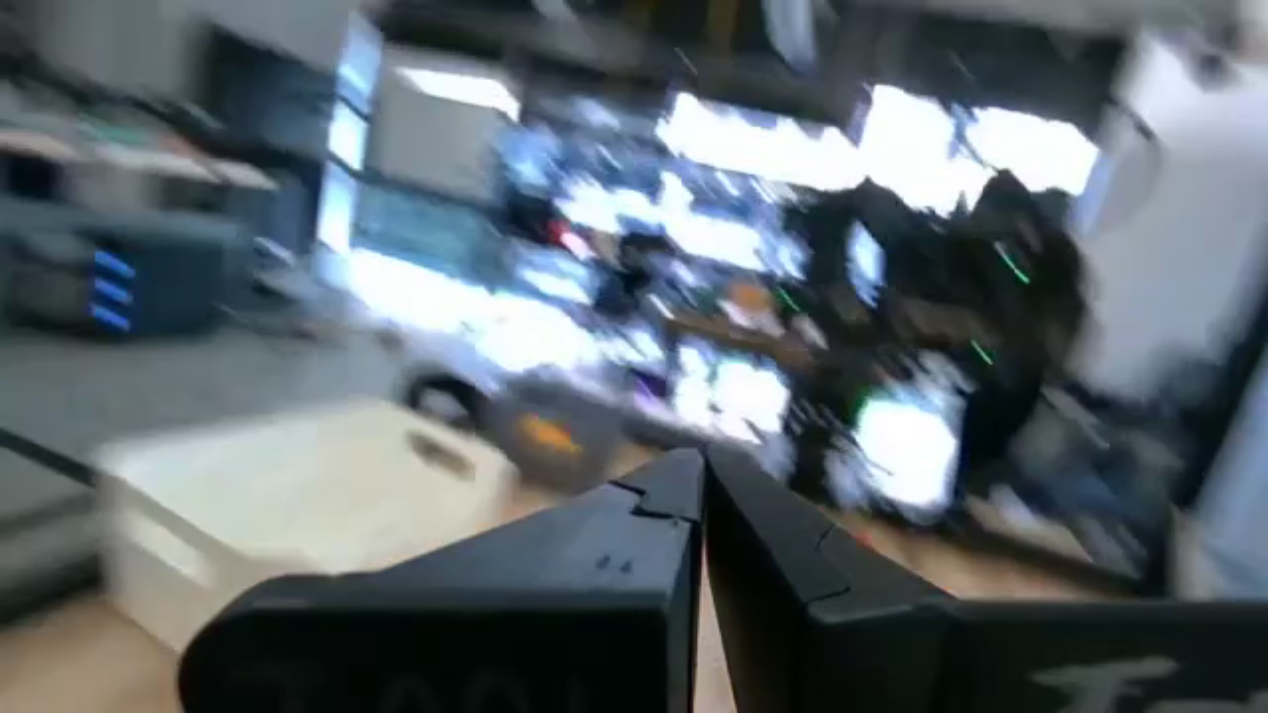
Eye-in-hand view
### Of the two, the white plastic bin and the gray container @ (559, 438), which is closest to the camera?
the white plastic bin

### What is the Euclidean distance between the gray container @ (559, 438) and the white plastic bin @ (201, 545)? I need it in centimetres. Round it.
32 centimetres

